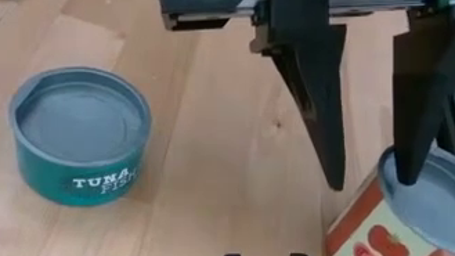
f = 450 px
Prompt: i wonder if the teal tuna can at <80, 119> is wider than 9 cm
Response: no

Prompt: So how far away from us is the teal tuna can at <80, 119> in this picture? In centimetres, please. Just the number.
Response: 22

